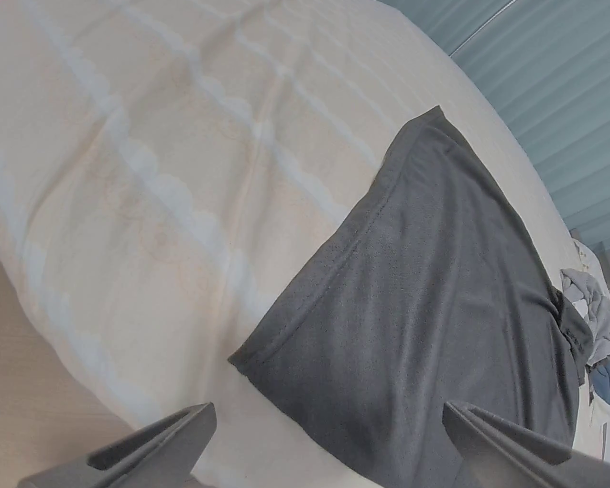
Along the optical axis, what's the offset from the spot at pixel column 145, row 369 to the spot at pixel column 193, row 113? Measure in m. 0.061
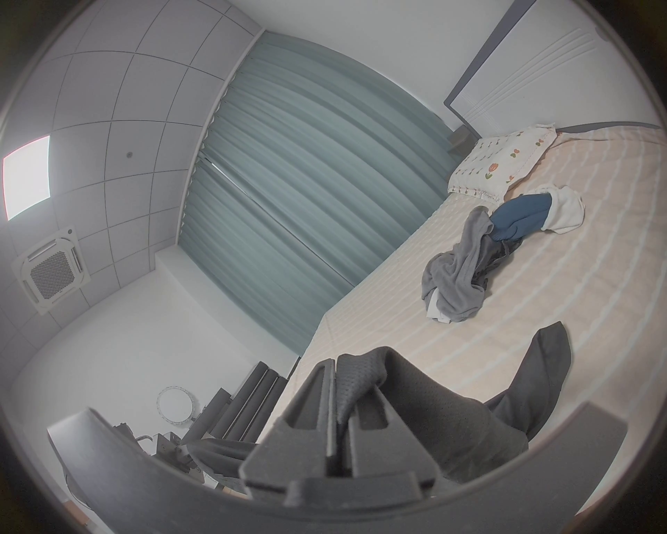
Along the optical axis, what's the offset from the spot at pixel column 392, row 107 to the spot at pixel column 221, row 198? Measure in m. 0.776
